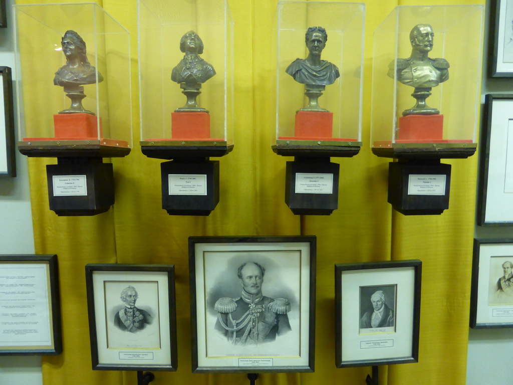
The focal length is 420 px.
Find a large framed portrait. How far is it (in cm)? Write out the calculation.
Location: (252, 304)
Opposite edges: (251, 237), (254, 371)
Span in pixels = sqrt((254 - 251)**2 + (371 - 237)**2) = 134 px
Actual span ~ 47.2 cm
Distance = focal length * actual span / span in pixels = 420 * 47.2 / 134 = 147.9 cm
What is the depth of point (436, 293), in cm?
160.7
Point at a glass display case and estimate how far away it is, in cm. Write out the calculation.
Location: (426, 99)
Opposite edges: (414, 214), (435, 6)
Span in pixels = sqrt((435 - 414)**2 + (214 - 6)**2) = 209 px
Actual span ~ 66.6 cm
Distance = focal length * actual span / span in pixels = 420 * 66.6 / 209 = 133.8 cm
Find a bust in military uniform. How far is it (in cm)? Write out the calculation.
Location: (421, 68)
Opposite edges: (421, 24), (422, 113)
Span in pixels = sqrt((422 - 421)**2 + (113 - 24)**2) = 89 px
Actual span ~ 27.8 cm
Distance = focal length * actual span / span in pixels = 420 * 27.8 / 89 = 131.2 cm
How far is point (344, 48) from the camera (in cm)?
139.7
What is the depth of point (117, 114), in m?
1.44
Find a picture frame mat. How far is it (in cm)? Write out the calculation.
Location: (101, 317)
Opposite edges: (123, 271), (141, 365)
Span in pixels = sqrt((141 - 123)**2 + (365 - 271)**2) = 96 px
Actual span ~ 34.2 cm
Distance = focal length * actual span / span in pixels = 420 * 34.2 / 96 = 149.6 cm
